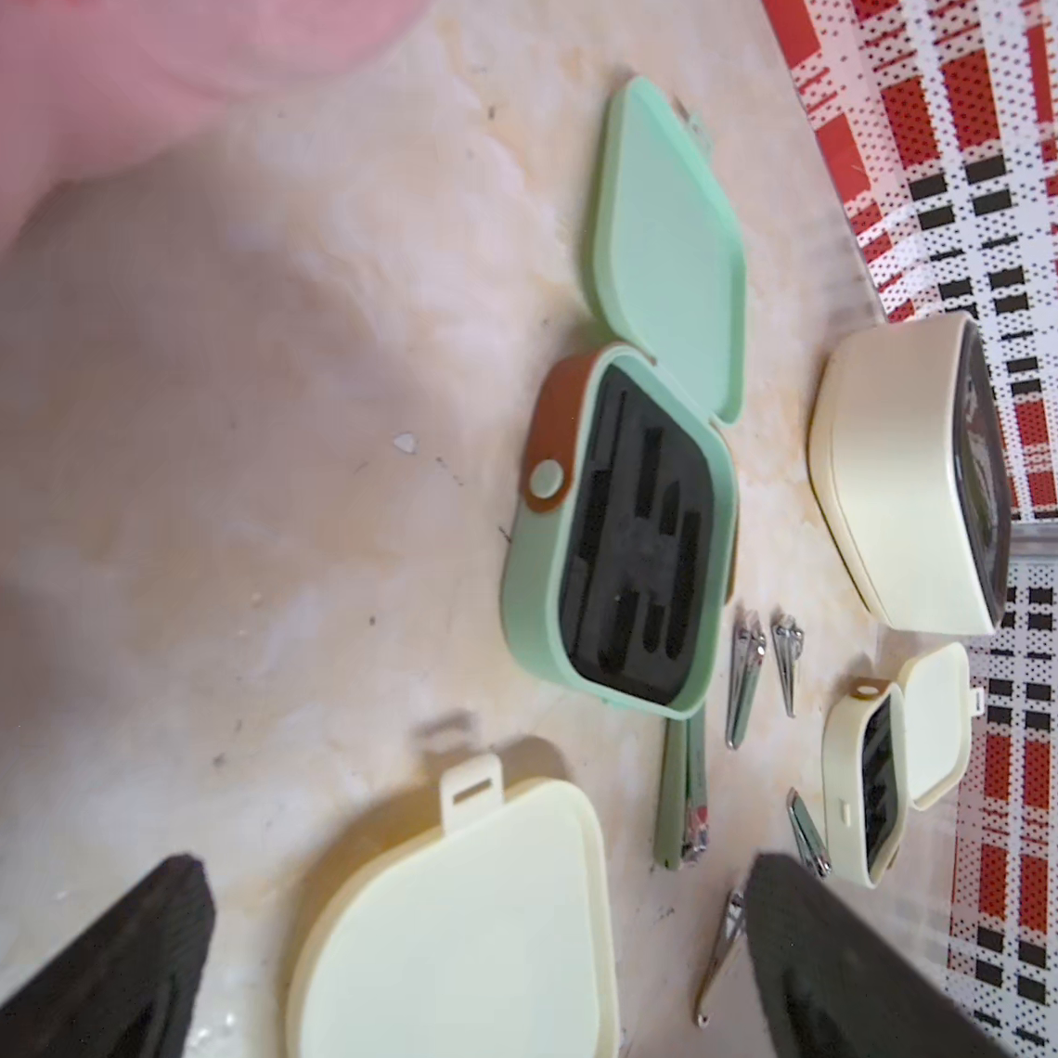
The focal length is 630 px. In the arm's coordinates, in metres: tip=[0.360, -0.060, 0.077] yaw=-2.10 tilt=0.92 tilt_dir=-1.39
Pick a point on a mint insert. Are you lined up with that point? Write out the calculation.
Mint insert: at (634, 532)
Going straight down, the gripper lands at: (272, 791)
Offset right in the picture ≈ 0.128 m
Offset up in the picture ≈ 0.060 m
Picture right, in the arm's axes = (cos(yaw), sin(yaw)) = (cos(-2.10), sin(-2.10)) = (-0.505, -0.863)
Picture up, in the arm's axes = (-sin(yaw), cos(yaw)) = (0.863, -0.505)
Move = offset right × picture right + offset up × picture up = 0.128 × (-0.505, -0.863) + 0.060 × (0.863, -0.505) = (-0.013, -0.141) m
Goal = tip + move = (0.360, -0.060) + (-0.013, -0.141) = (0.347, -0.201) m
Distance to move = √((-0.013)² + (-0.141)²) = 0.142 m
Lined up (within 0.02 m)? 0.142 ≥ 0.02, so no
